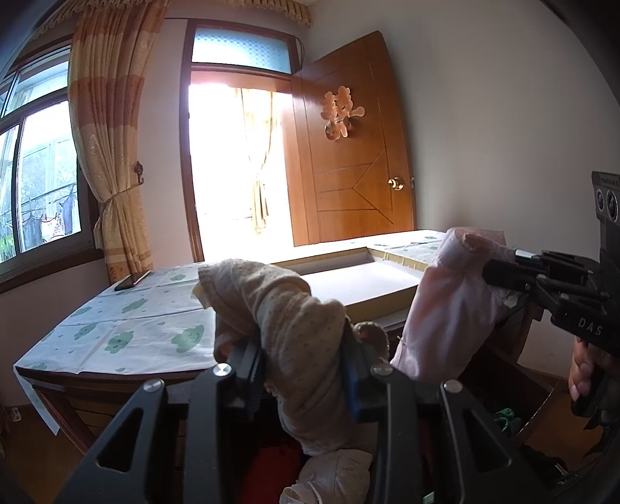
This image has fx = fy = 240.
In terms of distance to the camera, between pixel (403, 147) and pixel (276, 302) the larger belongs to pixel (403, 147).
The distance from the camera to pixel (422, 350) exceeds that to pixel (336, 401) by 5.0 centimetres.
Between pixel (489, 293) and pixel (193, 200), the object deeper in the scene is pixel (193, 200).
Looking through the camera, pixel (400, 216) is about 105.9 centimetres away.
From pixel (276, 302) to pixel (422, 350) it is 10.7 centimetres.
